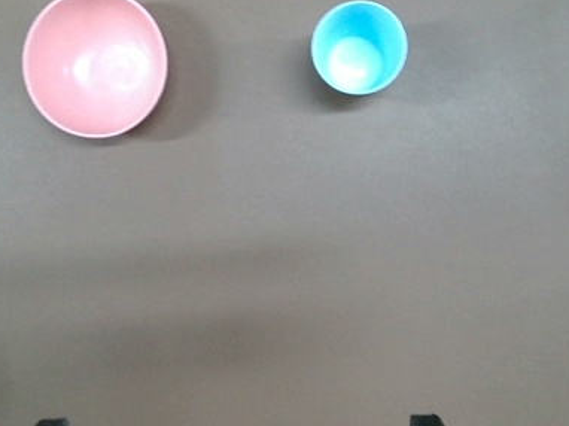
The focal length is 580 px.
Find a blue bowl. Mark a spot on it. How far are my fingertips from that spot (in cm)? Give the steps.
Where the fingertips would meet: pixel (242, 423), depth ≈ 16.4 cm
Blue bowl: pixel (358, 43), depth ≈ 54.3 cm
Ahead = object depth − fingertip depth = 54.3 − 16.4 = 37.9 cm
Right of the fingertips ≈ 8.4 cm
Down from the fingertips ≈ -22.0 cm
Distance = √(ahead² + right² + down²) = √(37.9² + 8.4² + (-22.0)²) = 44.6 cm
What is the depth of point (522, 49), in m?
0.536
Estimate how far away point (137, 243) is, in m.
0.585
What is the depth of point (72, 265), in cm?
59.4
